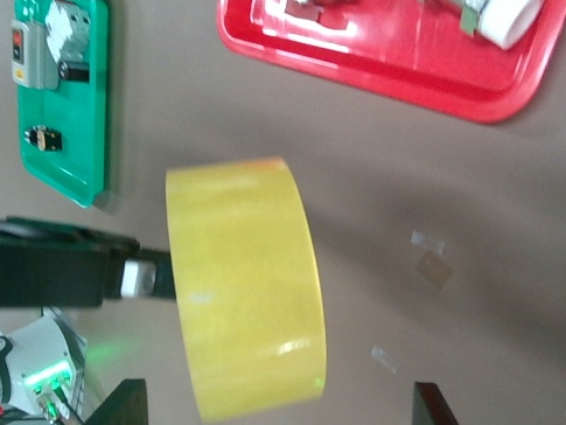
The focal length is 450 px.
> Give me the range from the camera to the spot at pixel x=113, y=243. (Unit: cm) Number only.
26.8
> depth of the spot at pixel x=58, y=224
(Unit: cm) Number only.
28.2
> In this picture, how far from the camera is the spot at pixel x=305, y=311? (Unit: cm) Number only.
20.1
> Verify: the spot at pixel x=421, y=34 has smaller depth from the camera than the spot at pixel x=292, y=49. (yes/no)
Yes
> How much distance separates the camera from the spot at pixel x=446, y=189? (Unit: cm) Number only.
37.5
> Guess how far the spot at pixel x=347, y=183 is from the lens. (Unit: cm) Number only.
44.2
